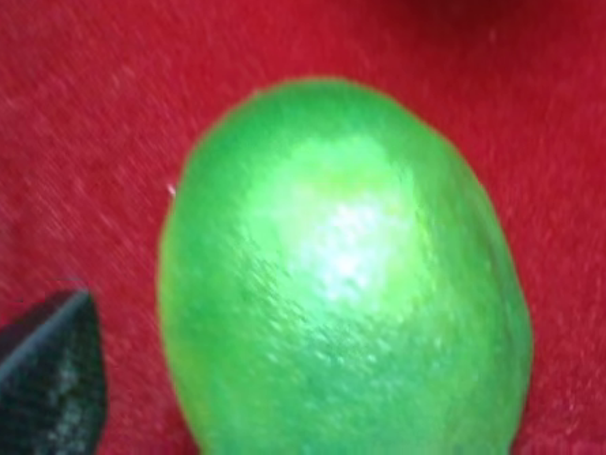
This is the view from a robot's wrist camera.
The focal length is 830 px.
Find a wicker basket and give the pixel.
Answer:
wicker basket not visible
